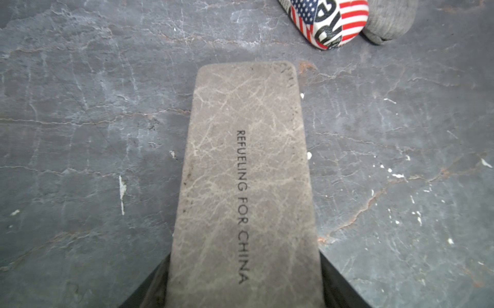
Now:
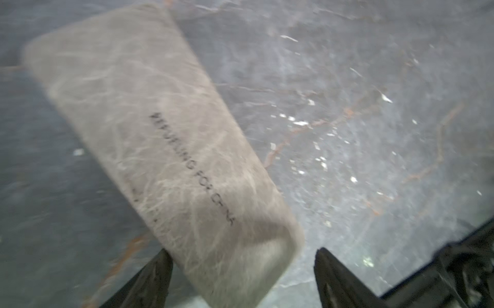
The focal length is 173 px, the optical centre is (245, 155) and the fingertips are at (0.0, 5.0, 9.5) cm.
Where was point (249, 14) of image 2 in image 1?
[358, 80]
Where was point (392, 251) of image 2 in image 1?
out of view
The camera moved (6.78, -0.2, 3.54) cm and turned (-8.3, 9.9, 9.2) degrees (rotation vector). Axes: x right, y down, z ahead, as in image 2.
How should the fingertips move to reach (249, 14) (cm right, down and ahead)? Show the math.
Match in image 1: (358, 80)
Lens distortion: small
Corrected for the turn = (358, 80) rotated by (8.3, -9.9, -9.2) degrees = (312, 41)
Shift in x = 312 - 249 = 63 px
Pixels from centre = 312 - 245 = 67 px
Depth = (focal length × move right - pixels from centre × move ahead) / shift = (173 × 6.78 - 67 × 3.54) / 63 = (1172.94 - 237.18) / 63 = 935.76 / 63 = 14.9 cm
Right of the camera ≈ 0.4 cm
Down from the camera ≈ -11.5 cm
Offset = (right, down, depth) - fingertips = (0.4, -11.5, 14.9) - (0.0, 5.0, 9.5) = (0.4, -16.5, 5.4) cm
Between the fingers? no
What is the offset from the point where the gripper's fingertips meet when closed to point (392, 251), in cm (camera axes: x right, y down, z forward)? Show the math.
Match in image 1: out of view, so can't triangulate
Depth by eye ≈ 18.5 cm
Right of the camera ≈ 15.9 cm
Down from the camera ≈ 9.7 cm
Offset = (right, down, depth) - fingertips = (15.9, 9.7, 18.5) - (0.0, 5.0, 9.5) = (15.9, 4.7, 9.0) cm
Between the fingers? no
